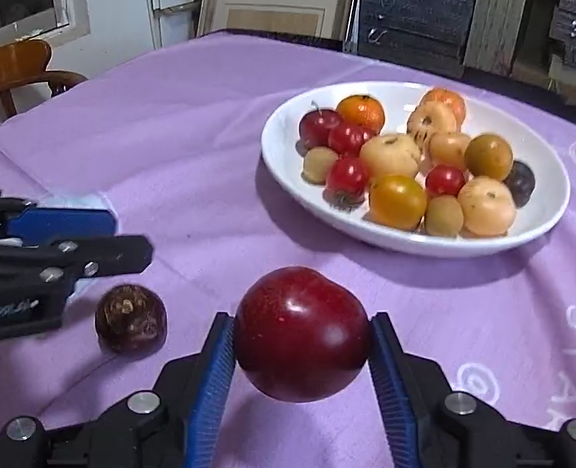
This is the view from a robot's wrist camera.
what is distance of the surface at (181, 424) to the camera Around 7.5 cm.
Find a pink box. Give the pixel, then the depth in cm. Can't see any pink box.
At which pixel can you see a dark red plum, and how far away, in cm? (302, 334), 11.3 cm
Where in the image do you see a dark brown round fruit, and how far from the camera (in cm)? (130, 320), 20.7 cm
